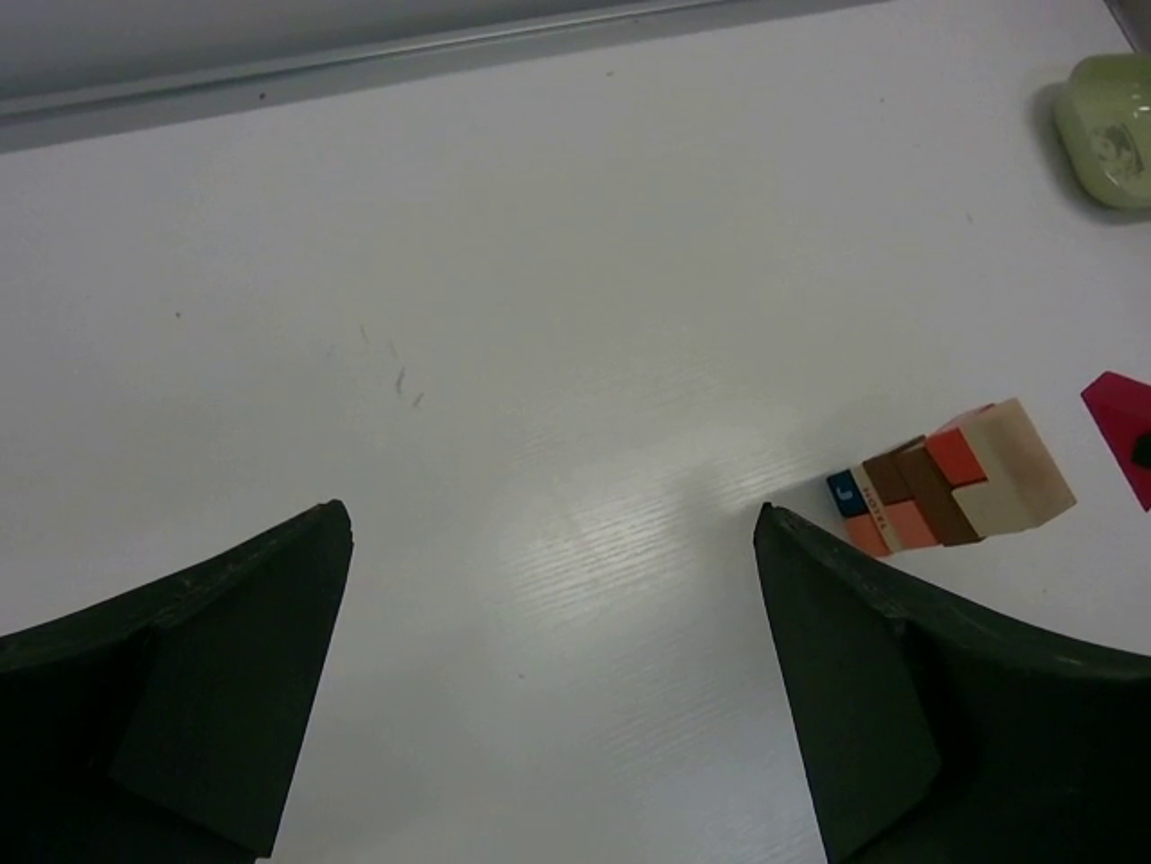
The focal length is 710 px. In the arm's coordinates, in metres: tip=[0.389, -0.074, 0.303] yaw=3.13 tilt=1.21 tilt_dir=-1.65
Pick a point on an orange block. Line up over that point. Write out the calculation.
Orange block: at (912, 530)
Going straight down, the gripper lands at: (489, 622)
Error right in the image ~ 0.249 m
Error up in the image ~ 0.051 m
Image right, in the arm's axes = (cos(yaw), sin(yaw)) = (cos(3.13), sin(3.13)) = (-1.000, 0.012)
Image up, in the arm's axes = (-sin(yaw), cos(yaw)) = (-0.012, -1.000)
Move = error right * image right + error up * image up = 0.249 * (-1.000, 0.012) + 0.051 * (-0.012, -1.000) = (-0.250, -0.048) m
Target = tip + move = (0.389, -0.074) + (-0.250, -0.048) = (0.139, -0.122) m
Length of the move = sqrt((-0.250)**2 + (-0.048)**2) = 0.255 m
Lined up to begin with (within 0.02 m)? 0.255 >= 0.02, so no
